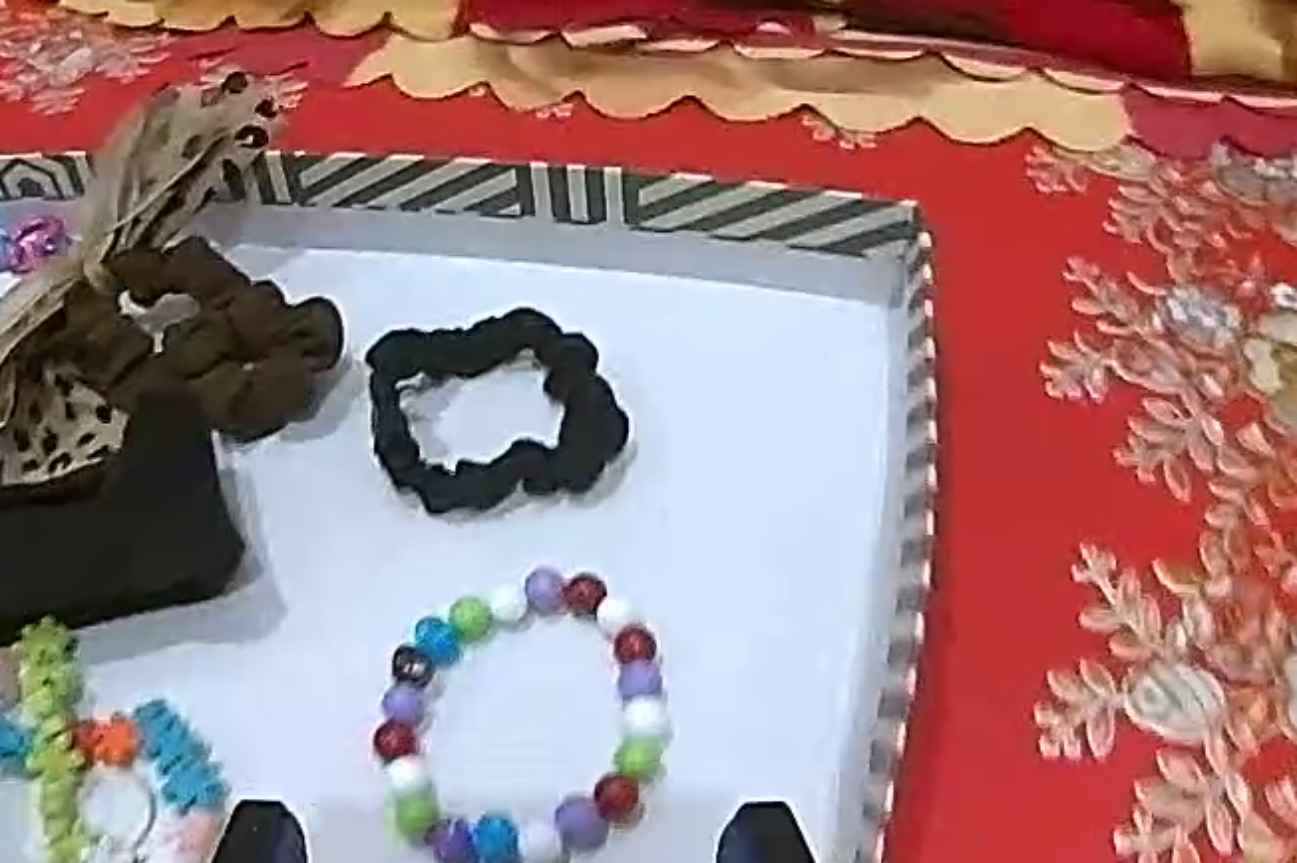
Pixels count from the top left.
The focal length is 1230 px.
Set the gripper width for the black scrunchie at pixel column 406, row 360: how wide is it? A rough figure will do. That'd be about 6 centimeters.
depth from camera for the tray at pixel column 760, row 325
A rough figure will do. Maybe 33 centimeters.
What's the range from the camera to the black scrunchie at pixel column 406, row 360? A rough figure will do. About 31 centimeters.
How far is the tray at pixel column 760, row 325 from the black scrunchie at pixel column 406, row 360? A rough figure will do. It's about 10 centimeters.
